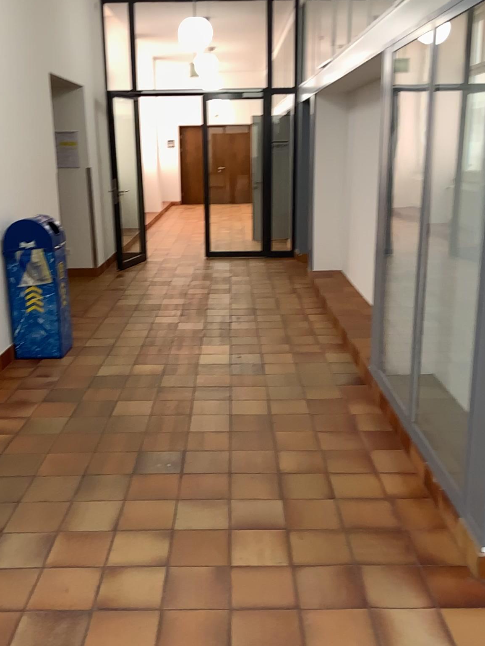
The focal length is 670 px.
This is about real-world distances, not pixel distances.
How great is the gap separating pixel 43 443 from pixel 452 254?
8.27ft

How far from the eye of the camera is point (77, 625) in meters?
2.30

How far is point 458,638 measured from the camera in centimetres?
226

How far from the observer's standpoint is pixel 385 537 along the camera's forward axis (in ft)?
9.28

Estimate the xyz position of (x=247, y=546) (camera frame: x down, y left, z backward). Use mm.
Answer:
(921, -20, -2761)

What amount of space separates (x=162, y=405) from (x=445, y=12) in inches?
104

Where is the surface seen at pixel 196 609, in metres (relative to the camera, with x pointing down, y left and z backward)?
(1.02, 0.16, -2.38)

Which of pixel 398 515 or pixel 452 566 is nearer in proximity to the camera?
pixel 452 566

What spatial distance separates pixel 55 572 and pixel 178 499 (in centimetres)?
69

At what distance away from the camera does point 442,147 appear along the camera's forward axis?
3822mm

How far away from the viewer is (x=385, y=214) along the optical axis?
4202 mm

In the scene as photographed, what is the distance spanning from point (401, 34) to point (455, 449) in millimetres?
2360

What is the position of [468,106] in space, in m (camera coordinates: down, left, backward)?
(-1.15, -1.19, -3.56)

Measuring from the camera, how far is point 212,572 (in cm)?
259

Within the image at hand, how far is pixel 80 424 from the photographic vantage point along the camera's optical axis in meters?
3.91

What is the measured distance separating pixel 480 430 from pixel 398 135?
2.07 metres

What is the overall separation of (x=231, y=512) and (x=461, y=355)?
1.54m

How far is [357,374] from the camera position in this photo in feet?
15.6

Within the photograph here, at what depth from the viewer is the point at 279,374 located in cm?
473
